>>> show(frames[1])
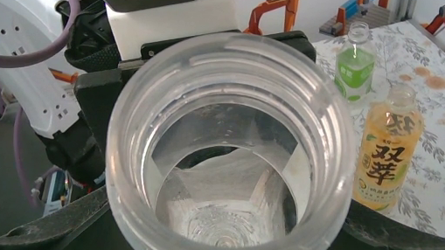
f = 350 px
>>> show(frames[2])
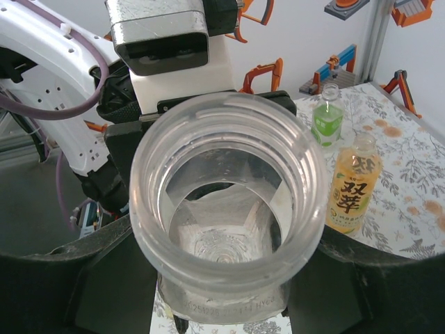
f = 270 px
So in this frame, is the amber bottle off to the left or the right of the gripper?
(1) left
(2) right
2
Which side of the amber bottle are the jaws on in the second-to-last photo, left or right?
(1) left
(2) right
1
